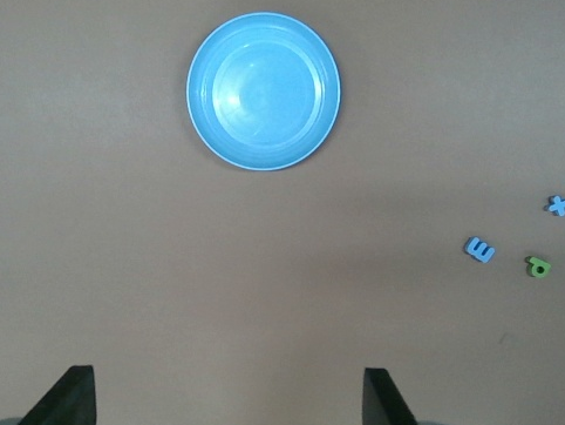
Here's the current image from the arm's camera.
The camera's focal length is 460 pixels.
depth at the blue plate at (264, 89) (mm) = 612
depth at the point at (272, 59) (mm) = 607
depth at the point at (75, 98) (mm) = 606
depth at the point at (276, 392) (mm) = 682
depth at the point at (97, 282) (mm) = 645
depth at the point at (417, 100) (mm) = 628
